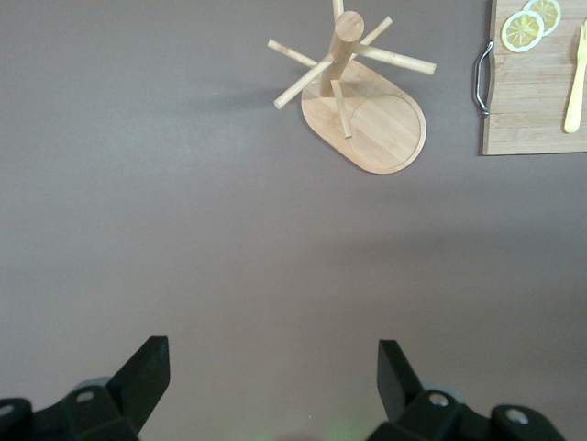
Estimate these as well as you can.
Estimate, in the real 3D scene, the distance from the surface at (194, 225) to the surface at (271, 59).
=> 304 mm.
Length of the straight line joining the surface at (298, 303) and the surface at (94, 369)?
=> 411 mm.
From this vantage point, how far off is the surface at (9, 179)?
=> 605 mm.
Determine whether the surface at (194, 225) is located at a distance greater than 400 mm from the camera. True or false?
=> True.
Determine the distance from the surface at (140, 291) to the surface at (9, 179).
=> 291 mm.
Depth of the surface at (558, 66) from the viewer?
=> 552 mm.
